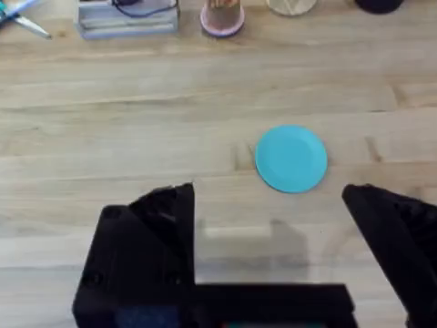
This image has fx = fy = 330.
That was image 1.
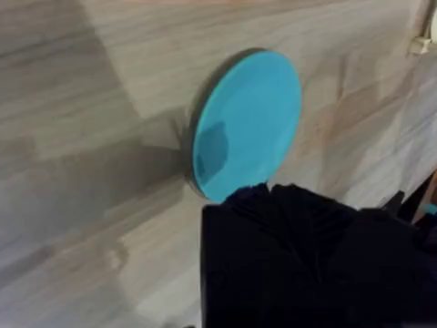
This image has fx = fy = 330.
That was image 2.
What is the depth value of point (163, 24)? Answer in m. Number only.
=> 0.170
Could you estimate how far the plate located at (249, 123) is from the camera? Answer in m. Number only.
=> 0.246
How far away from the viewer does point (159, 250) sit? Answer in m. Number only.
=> 0.236
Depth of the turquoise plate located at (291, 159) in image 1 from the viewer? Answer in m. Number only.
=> 0.549
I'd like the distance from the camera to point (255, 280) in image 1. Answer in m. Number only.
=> 0.503
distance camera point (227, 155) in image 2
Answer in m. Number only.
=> 0.243
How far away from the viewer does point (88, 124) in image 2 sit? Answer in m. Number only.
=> 0.160
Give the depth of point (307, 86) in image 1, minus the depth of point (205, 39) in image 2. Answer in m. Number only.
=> 0.398
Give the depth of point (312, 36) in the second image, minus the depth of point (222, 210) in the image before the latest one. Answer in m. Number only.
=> -0.260
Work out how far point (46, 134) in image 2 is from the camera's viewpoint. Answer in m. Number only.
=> 0.147
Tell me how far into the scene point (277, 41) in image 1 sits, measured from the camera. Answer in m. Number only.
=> 0.614
